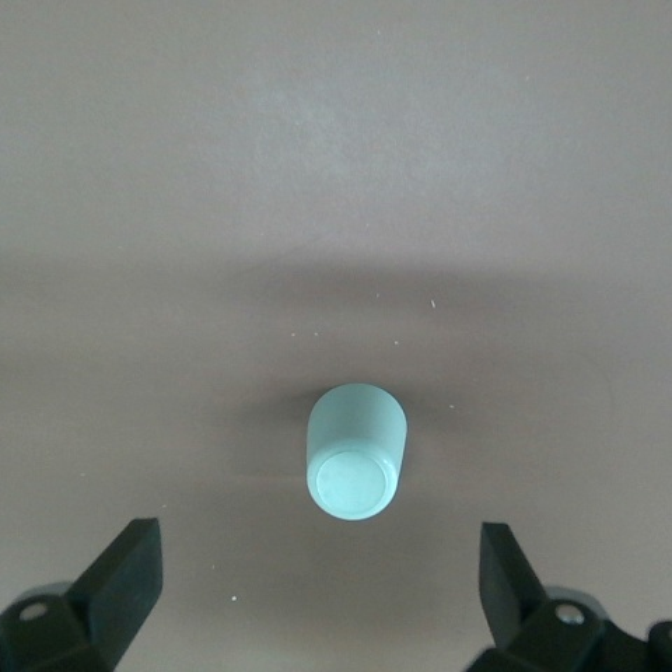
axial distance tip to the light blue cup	19.1 centimetres
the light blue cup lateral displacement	Right by 0.9 centimetres
